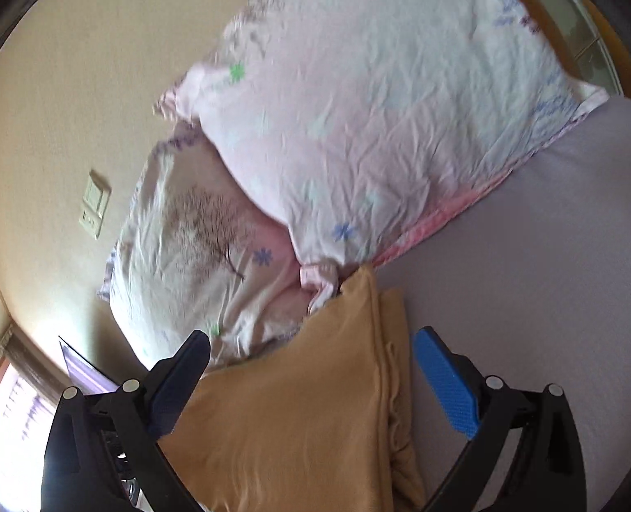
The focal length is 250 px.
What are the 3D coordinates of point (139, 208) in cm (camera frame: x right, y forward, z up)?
(-26.9, 32.0, 7.6)

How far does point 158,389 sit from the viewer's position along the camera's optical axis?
0.063 m

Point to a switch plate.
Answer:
[94,203]

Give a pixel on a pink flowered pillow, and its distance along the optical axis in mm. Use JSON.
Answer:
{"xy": [375, 115], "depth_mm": 180}

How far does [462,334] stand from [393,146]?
157mm

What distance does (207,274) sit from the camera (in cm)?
32.2

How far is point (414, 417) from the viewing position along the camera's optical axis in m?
0.141

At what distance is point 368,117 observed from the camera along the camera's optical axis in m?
0.182

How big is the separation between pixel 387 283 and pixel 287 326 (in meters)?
0.141

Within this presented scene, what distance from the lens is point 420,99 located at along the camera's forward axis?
0.537 feet

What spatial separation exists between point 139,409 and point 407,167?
0.234m

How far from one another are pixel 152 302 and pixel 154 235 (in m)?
0.115

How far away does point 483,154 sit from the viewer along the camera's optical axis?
0.609ft

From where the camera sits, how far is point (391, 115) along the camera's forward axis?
17.7cm

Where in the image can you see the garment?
(304,410)

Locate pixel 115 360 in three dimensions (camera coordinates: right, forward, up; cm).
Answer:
(-81.1, 73.1, -41.3)

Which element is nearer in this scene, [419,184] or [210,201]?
[419,184]

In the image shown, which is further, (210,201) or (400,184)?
(210,201)

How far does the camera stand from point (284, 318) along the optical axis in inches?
12.55

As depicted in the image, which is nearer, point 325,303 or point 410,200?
point 410,200
